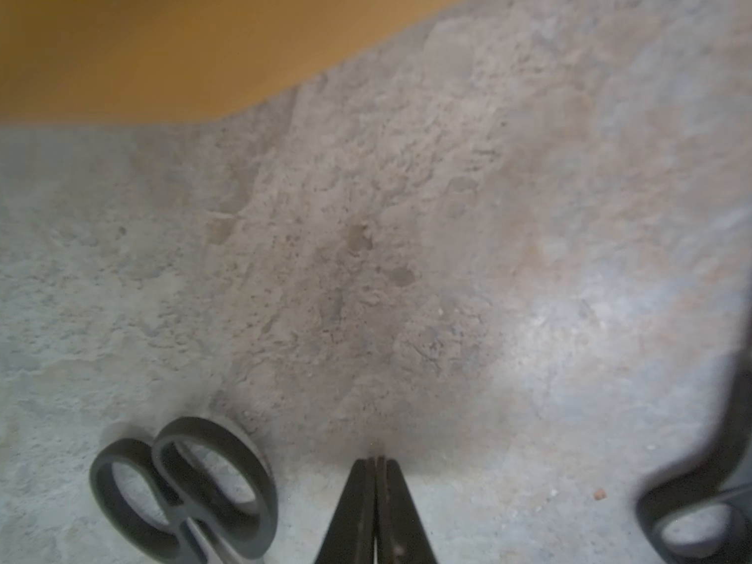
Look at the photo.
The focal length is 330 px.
**Question:** How far apart are the jaw tips and the long scissors seen at (187, 492)? [mm] No need to be exact. Tell me briefly.
**Answer:** Looks like 61 mm.

